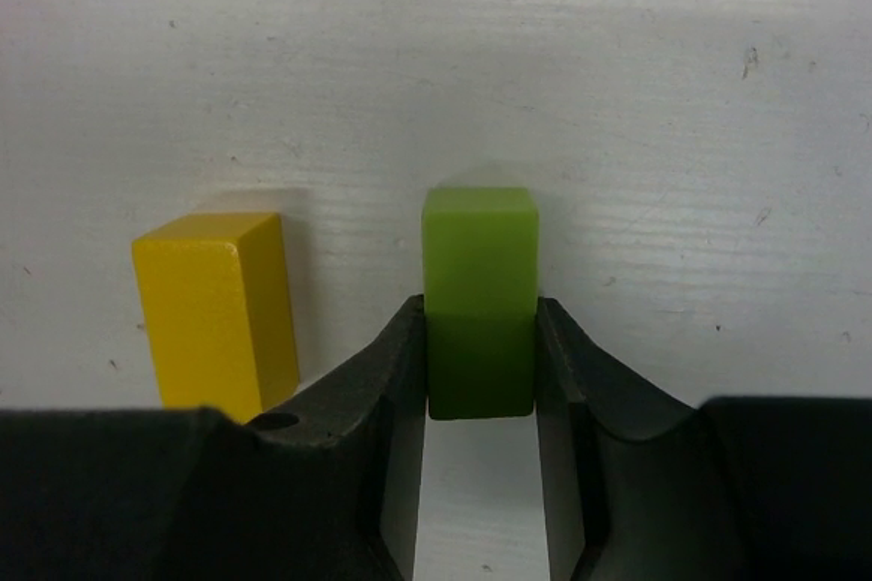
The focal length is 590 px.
### Which direction, left or right as seen in the image, should the short yellow block at pixel (212, 270) be nudged to get it closer to the green block at pixel (481, 232)?
Right

### To keep a tool well away from the short yellow block at pixel (212, 270), on which side of the green block at pixel (481, 232) should it wait, left or right in the image?
Right

